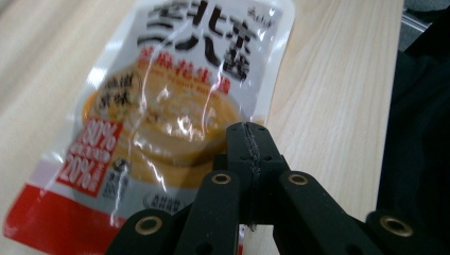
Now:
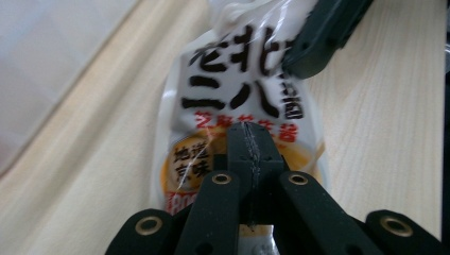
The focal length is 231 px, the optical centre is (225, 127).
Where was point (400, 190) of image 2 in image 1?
[344, 150]
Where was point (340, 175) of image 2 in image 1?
[282, 134]
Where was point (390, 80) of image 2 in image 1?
[346, 37]
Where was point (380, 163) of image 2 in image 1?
[326, 122]
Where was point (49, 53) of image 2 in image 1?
out of view
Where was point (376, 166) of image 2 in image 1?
[321, 125]
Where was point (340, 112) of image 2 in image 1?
[289, 67]
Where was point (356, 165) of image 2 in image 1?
[300, 123]
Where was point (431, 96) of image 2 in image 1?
[386, 56]
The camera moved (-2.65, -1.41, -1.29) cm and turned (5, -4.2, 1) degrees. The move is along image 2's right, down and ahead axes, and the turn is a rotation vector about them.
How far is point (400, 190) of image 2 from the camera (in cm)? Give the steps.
In image 1: (344, 150)
Lens distortion: small
With the camera's turn undone = (344, 150) rotated by (-5, 4.2, -1) degrees = (369, 170)
Parallax in x = 369 - 400 = -31 px
Pixels from centre = 369 - 225 = 144 px
Depth = (focal length * move right - pixels from centre * move ahead) / parallax = (231 * (-2.65) - 144 * (-1.29)) / (-31) = (-612.15 - (-185.76)) / (-31) = -426.39 / (-31) = 13.8 cm
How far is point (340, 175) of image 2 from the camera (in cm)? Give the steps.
In image 1: (282, 134)
Lens distortion: small
With the camera's turn undone = (282, 134) rotated by (-5, 4.2, -1) degrees = (301, 153)
Parallax in x = 301 - 340 = -39 px
Pixels from centre = 301 - 225 = 76 px
Depth = (focal length * move right - pixels from centre * move ahead) / parallax = (231 * (-2.65) - 76 * (-1.29)) / (-39) = (-612.15 - (-98.04)) / (-39) = -514.11 / (-39) = 13.2 cm
